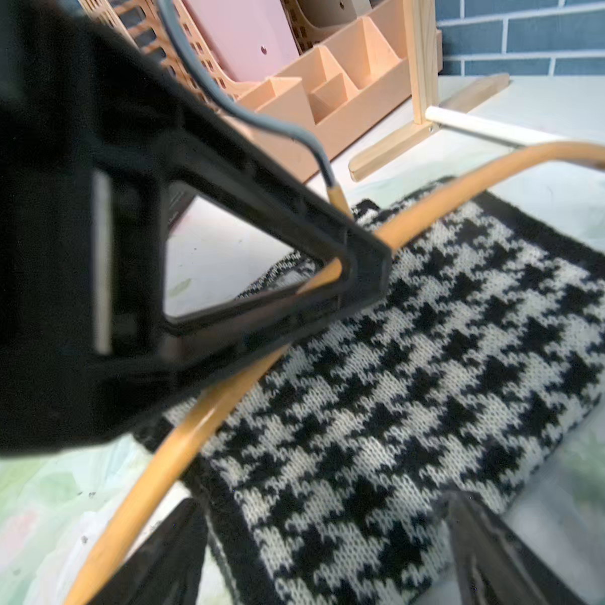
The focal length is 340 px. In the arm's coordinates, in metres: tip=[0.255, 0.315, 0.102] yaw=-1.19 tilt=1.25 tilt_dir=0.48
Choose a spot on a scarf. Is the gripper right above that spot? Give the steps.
Scarf: at (432, 366)
Where the gripper would land: (370, 562)
Error right in the image ≈ 0.044 m
Error up in the image ≈ 0.081 m
Image right, in the arm's axes = (cos(yaw), sin(yaw)) = (cos(-1.19), sin(-1.19)) = (0.372, -0.928)
Image up, in the arm's axes = (-sin(yaw), cos(yaw)) = (0.928, 0.372)
Move = error right * image right + error up * image up = 0.044 * (0.372, -0.928) + 0.081 * (0.928, 0.372) = (0.092, -0.011) m
Target = tip + move = (0.255, 0.315) + (0.092, -0.011) = (0.347, 0.304) m
Distance to move = sqrt(0.092^2 + (-0.011)^2) = 0.093 m
Lined up (within 0.02 m)? 0.093 >= 0.02, so no
